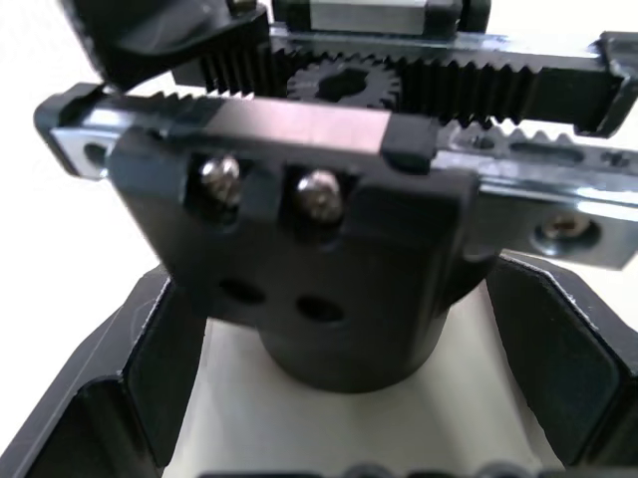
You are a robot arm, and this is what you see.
| pixel [319, 433] depth (inches) | 3.2 |
| distance from camera to pixel [292, 421] (inches) | 3.3 |
| pixel [439, 116] depth (inches) | 2.5 |
| pixel [482, 429] depth (from camera) (inches) | 3.2 |
| pixel [522, 367] depth (inches) | 3.1 |
| pixel [141, 381] depth value (inches) | 2.4 |
| pixel [361, 368] depth (inches) | 2.9 |
